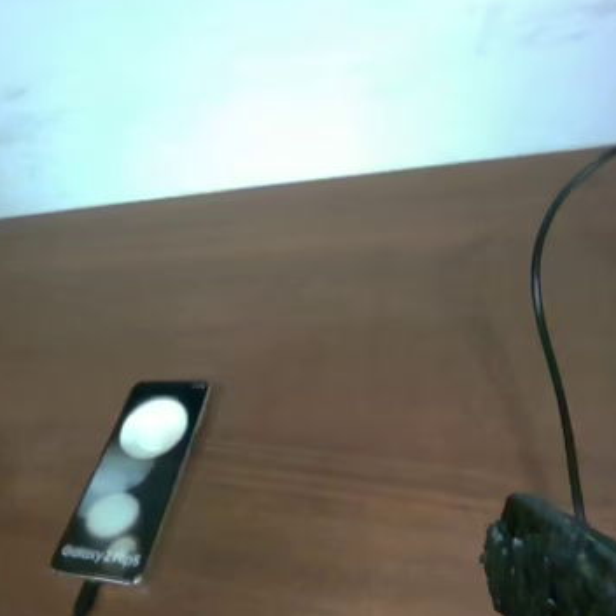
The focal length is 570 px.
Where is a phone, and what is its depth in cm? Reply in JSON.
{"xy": [112, 531], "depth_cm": 38.1}
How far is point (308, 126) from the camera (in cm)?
63.9
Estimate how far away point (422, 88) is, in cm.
58.0
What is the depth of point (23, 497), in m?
0.432
